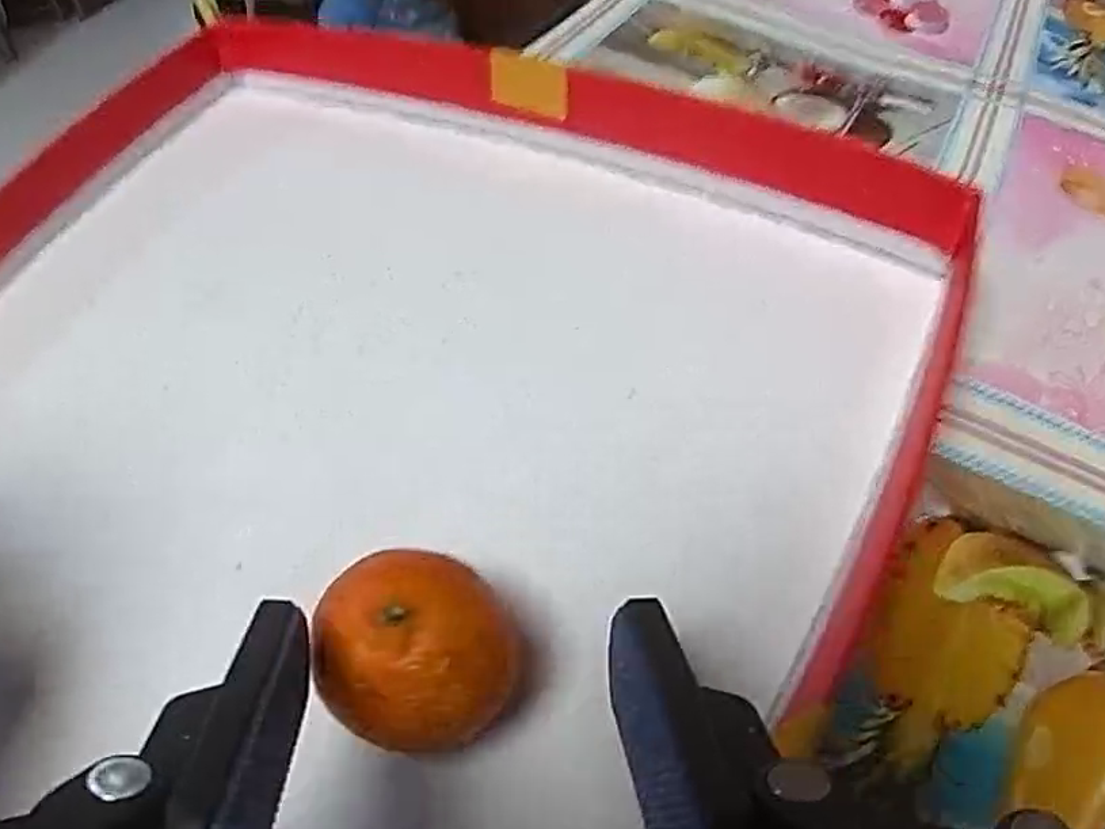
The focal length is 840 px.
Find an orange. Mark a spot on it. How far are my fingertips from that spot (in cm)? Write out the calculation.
Where the fingertips would meet: pixel (461, 645), depth ≈ 12.9 cm
Orange: pixel (418, 650), depth ≈ 11.6 cm
Ahead = object depth - fingertip depth = 11.6 - 12.9 = -1.3 cm
Right of the fingertips ≈ -0.6 cm
Down from the fingertips ≈ -0.3 cm
Straight-line distance = √(ahead² + right² + down²) = √((-1.3)² + (-0.6)² + (-0.3)²) = 1.5 cm
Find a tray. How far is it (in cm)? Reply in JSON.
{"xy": [736, 132], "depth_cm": 18.8}
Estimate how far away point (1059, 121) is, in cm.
21.0
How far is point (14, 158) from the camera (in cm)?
228.1
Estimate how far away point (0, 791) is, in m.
0.140
